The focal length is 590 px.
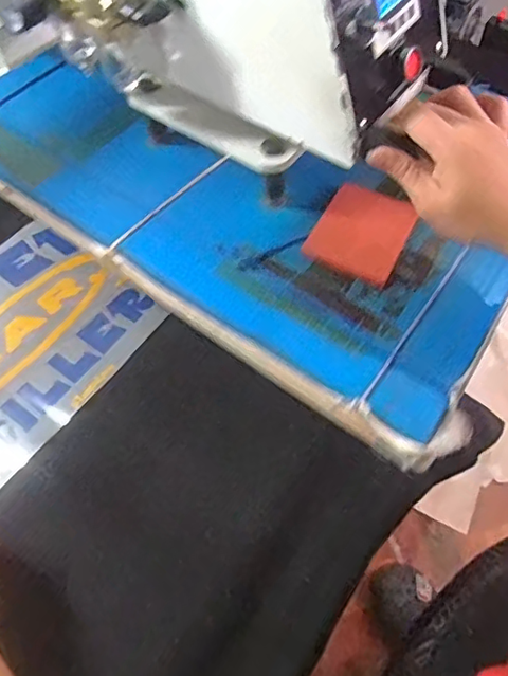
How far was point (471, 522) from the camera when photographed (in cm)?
142.9

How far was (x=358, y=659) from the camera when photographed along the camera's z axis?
125.9 centimetres

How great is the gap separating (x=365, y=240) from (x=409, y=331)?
90 mm

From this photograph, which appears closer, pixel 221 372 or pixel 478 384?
pixel 221 372

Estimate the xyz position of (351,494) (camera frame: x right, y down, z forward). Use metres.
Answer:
(0.105, 0.149, 0.651)

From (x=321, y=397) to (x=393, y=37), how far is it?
0.913 ft

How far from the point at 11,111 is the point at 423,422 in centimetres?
53.1

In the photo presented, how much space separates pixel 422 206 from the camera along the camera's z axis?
404 mm

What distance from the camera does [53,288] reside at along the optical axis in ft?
2.190

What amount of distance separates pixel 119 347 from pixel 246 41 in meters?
0.343

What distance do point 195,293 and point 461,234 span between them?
8.74 inches

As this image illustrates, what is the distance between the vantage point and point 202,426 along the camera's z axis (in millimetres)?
622

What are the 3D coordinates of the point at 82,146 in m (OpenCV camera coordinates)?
(-0.178, -0.206, 0.612)

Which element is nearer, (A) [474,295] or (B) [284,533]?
(A) [474,295]

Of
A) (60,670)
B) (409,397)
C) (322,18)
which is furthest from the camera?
(60,670)

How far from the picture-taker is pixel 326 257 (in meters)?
0.500

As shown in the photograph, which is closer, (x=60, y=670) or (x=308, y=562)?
(x=60, y=670)

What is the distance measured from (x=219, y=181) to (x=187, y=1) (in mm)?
179

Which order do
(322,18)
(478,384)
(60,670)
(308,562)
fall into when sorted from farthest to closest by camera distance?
(478,384)
(308,562)
(60,670)
(322,18)

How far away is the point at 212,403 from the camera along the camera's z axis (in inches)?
24.73

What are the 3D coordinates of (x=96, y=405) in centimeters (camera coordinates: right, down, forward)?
(-13.5, 5.0, 57.6)

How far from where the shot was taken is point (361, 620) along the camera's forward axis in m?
1.278

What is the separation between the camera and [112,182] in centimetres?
59.3
